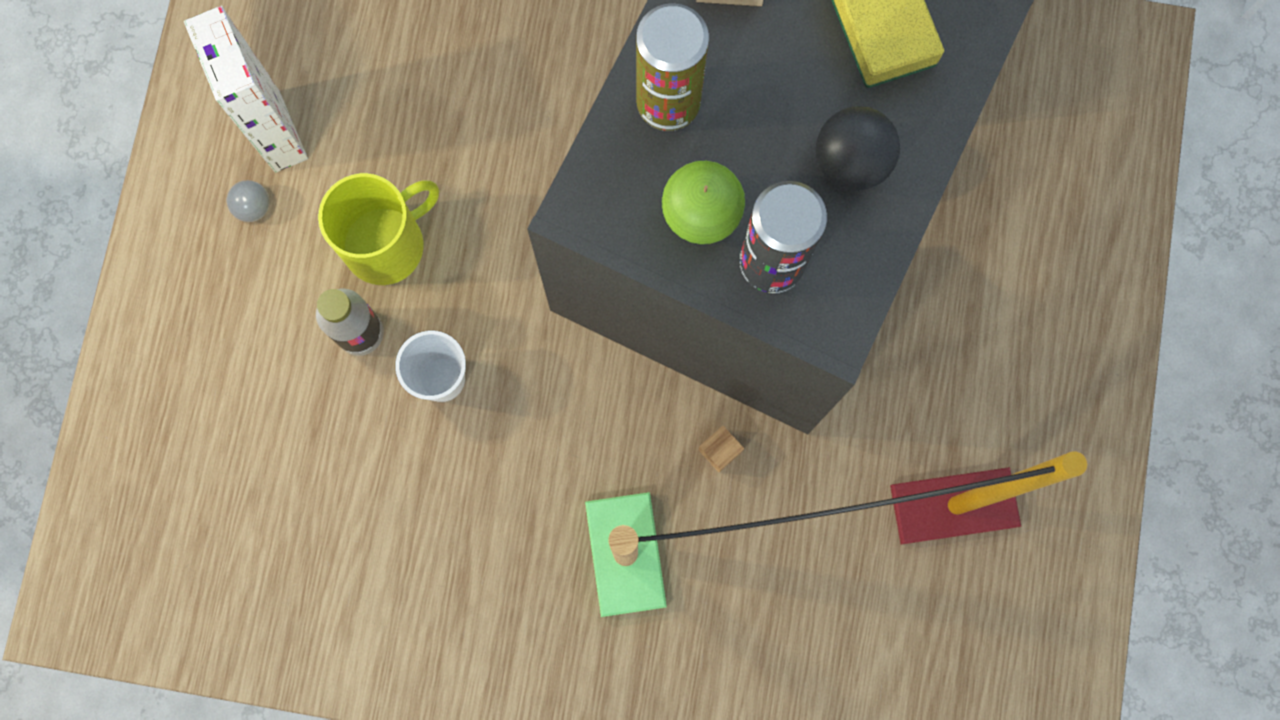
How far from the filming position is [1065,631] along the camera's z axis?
4.454 ft

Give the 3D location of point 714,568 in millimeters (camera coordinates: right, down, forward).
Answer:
(74, 208, 1368)

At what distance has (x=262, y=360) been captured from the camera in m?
1.41

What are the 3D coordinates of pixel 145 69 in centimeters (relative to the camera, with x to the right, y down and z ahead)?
(-85.9, -50.5, 238.3)

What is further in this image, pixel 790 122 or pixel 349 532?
pixel 349 532

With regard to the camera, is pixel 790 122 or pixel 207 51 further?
pixel 207 51

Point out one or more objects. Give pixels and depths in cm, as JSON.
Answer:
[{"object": "ball", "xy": [857, 148], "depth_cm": 106.3}]

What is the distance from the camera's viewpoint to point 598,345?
1410mm

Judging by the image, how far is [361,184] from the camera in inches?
53.09

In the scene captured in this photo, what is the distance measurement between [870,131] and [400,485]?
0.61 meters

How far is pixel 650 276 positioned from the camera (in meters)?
1.11

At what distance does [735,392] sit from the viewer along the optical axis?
1.36 metres

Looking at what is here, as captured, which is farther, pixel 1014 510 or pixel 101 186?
pixel 101 186

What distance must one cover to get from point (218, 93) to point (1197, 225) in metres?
1.72

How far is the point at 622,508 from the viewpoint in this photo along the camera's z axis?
1364mm

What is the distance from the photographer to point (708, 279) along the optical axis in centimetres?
111.0

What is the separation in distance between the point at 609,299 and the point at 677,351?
110 millimetres

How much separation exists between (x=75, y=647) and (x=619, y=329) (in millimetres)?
621
